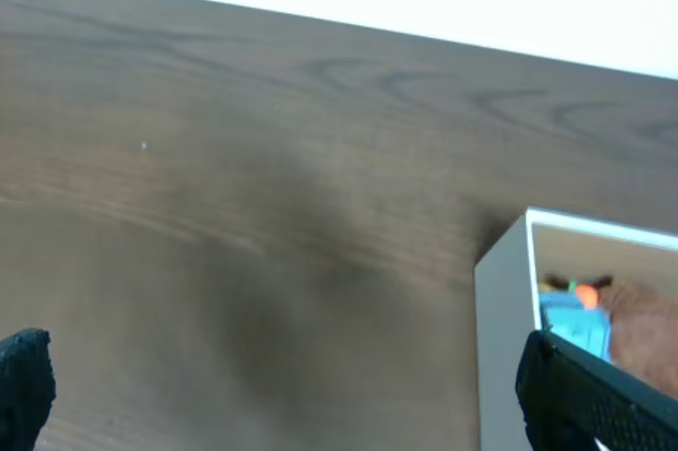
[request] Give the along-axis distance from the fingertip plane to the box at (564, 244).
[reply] Around 0.247m forward.
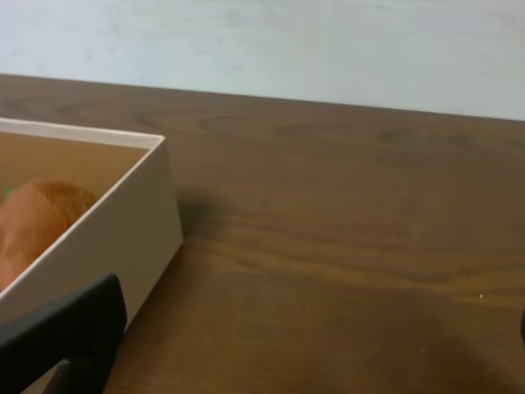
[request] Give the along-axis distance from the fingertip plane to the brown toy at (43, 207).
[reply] Around 0.137m forward.
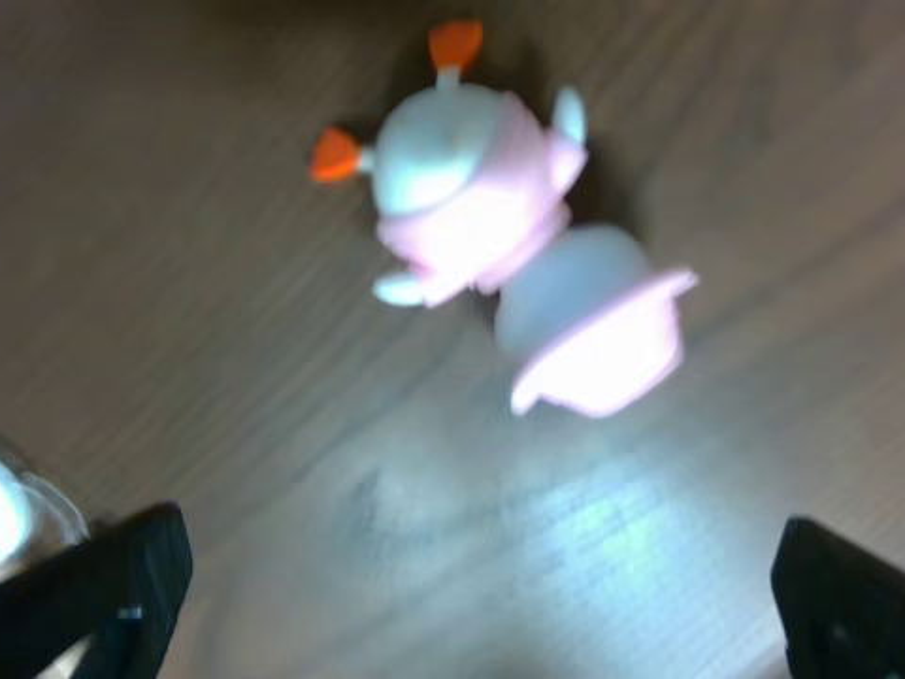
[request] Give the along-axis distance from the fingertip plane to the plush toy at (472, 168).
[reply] Around 0.087m forward.
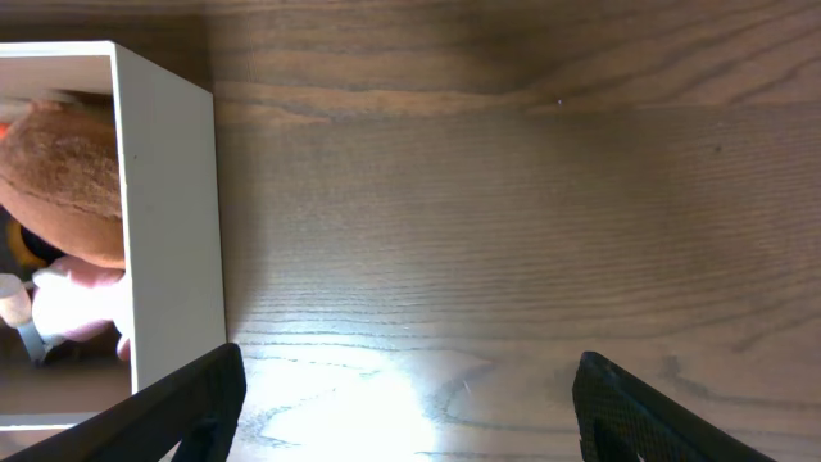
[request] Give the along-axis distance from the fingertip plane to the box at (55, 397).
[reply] Around 0.099m forward.
